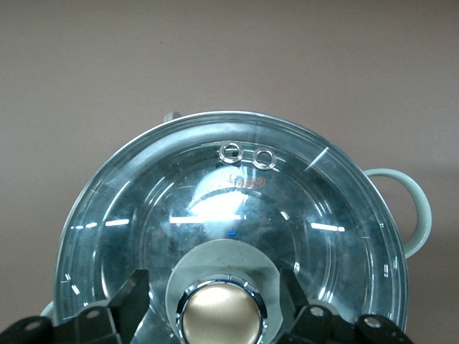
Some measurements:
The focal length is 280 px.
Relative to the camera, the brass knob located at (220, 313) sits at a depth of 0.135 meters.
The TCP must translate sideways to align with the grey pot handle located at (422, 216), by 0.154 meters to the right.
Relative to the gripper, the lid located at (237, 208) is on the right.
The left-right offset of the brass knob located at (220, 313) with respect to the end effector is 0.005 meters to the right.
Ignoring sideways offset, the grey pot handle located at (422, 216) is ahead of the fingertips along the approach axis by 0.046 meters.
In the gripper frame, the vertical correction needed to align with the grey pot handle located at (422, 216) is 0.028 meters up.
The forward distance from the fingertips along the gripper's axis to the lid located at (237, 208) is 0.058 meters.
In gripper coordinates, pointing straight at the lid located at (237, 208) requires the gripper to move up.
